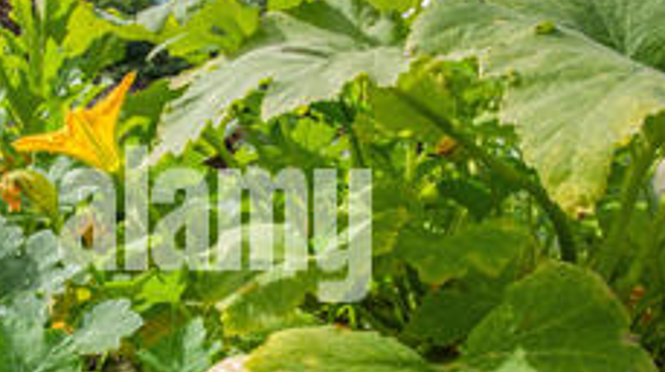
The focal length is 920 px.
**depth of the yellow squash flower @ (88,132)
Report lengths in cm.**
80.3

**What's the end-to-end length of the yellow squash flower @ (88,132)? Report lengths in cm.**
12.2

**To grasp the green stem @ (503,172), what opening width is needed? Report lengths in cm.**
1.2

